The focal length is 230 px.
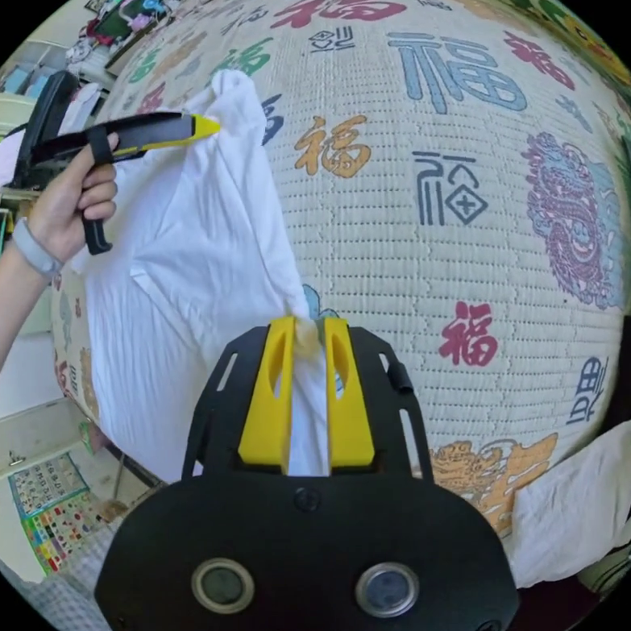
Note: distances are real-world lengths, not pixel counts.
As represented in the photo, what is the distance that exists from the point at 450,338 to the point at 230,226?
0.189 metres

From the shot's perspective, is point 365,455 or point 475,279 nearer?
point 365,455

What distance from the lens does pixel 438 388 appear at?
137mm

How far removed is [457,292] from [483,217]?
0.187 feet

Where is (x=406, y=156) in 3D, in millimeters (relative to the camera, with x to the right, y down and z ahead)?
(65, -114, 132)

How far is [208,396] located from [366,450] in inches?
2.26

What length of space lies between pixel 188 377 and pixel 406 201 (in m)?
0.246

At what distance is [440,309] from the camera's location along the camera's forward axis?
0.135 metres

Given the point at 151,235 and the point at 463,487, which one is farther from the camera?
the point at 151,235

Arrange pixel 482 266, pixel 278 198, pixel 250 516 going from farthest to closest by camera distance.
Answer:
pixel 278 198, pixel 482 266, pixel 250 516

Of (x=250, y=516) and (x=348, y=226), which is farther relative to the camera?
(x=348, y=226)

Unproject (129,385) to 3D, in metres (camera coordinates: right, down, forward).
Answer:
(-0.267, 0.097, 0.249)

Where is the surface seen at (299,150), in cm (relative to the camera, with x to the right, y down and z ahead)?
(-1.2, -13.1, 15.3)

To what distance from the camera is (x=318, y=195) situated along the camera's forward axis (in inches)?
6.02

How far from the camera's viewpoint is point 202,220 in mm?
185

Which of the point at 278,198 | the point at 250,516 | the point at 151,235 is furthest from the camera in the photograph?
the point at 151,235

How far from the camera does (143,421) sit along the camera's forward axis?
24.7 centimetres

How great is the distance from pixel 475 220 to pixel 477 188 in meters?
0.025

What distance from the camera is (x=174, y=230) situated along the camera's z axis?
0.198m

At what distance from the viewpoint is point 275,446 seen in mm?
59

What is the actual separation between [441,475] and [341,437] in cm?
15.2

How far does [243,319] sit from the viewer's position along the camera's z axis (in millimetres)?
178

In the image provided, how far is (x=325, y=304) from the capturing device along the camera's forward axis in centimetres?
15.8
